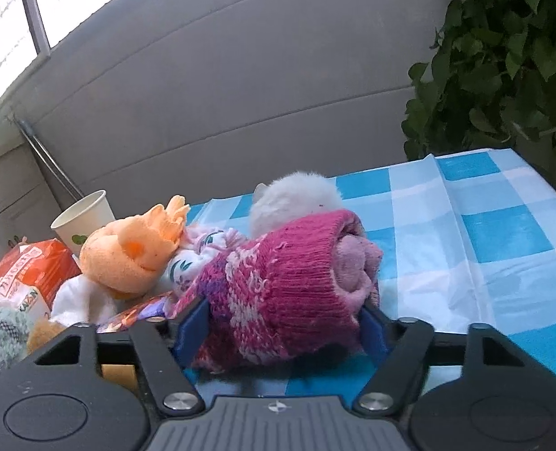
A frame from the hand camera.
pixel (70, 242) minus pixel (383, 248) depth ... 70mm
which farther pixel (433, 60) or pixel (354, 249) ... Pixel (433, 60)
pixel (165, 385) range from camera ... 62mm
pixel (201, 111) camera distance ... 772mm
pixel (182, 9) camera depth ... 642mm
